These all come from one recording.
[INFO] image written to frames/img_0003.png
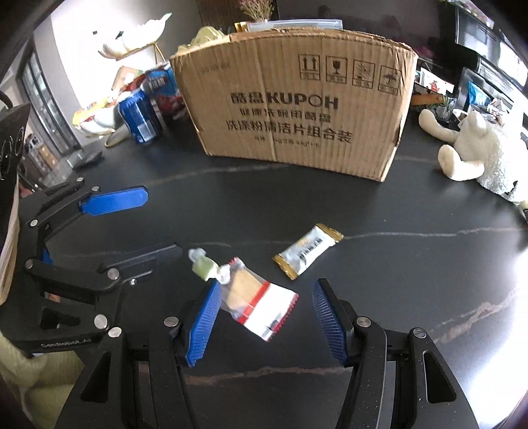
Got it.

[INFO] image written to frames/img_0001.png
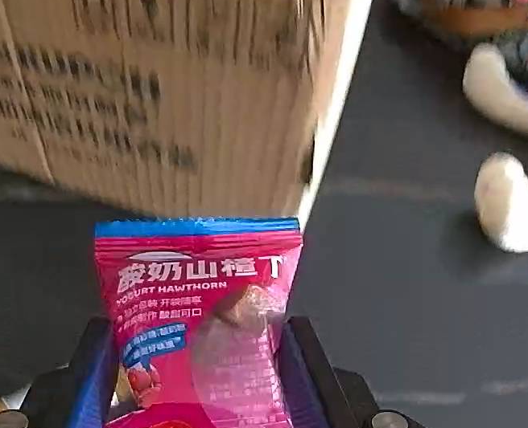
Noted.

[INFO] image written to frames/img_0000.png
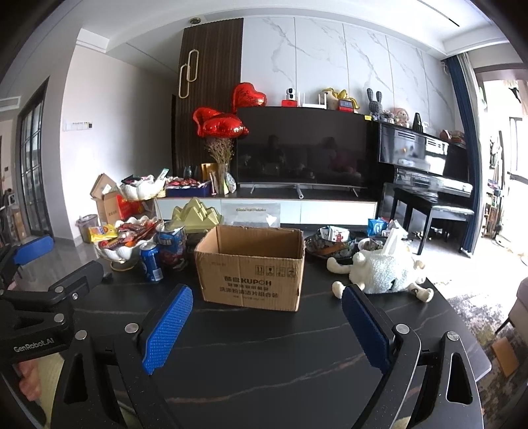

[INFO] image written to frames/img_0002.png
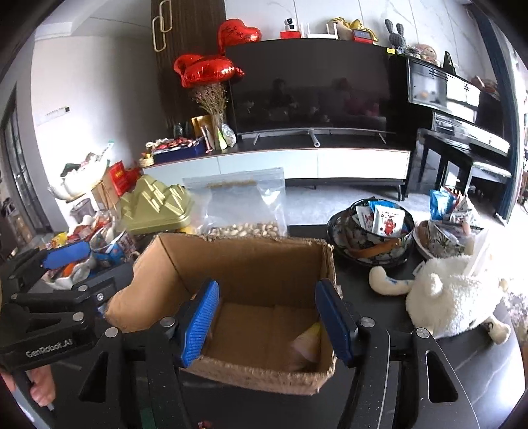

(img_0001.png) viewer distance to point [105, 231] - 12.5 cm
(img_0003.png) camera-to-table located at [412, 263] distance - 15.0 cm
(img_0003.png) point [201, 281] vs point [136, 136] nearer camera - Point [201, 281]
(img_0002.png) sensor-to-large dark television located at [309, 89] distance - 116.6 cm
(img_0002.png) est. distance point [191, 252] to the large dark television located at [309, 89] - 140.6 cm
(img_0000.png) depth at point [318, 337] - 37.8 cm
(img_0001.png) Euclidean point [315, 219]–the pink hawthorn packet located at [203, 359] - 16.6 cm
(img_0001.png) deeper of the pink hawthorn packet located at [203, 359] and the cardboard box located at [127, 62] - The cardboard box
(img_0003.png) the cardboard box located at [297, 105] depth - 16.0 cm
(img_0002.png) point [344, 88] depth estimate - 112.5 cm
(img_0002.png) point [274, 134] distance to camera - 142.4 cm
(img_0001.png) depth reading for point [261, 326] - 10.8 cm
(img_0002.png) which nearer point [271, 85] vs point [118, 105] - Point [271, 85]
